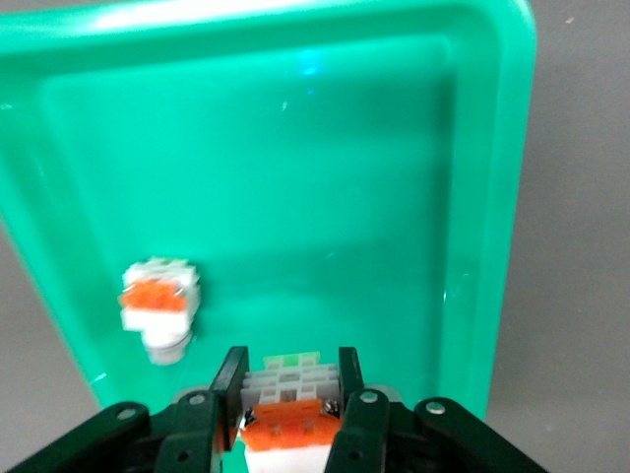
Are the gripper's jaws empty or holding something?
Holding something
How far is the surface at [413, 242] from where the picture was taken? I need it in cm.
I'd estimate 23cm.
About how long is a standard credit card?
A standard credit card is about 8.6 centimetres long.
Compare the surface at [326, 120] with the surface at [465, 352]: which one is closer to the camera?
Should be the surface at [326, 120].
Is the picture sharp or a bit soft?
A bit soft
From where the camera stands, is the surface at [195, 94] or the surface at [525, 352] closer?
The surface at [195, 94], it seems.
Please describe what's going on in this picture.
A black gripper reaches in from the bottom edge with a white and orange part between its fingers. Below it is a green plastic tray on a grey surface, with a similar white and orange part lying inside.
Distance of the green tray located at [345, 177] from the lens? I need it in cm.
Depth: 22cm.
